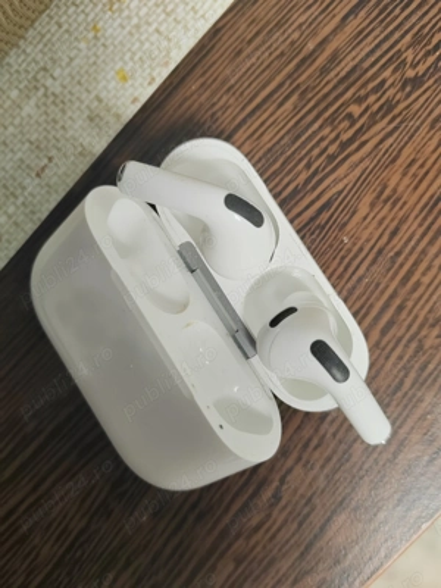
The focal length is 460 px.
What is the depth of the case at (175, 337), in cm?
9.6
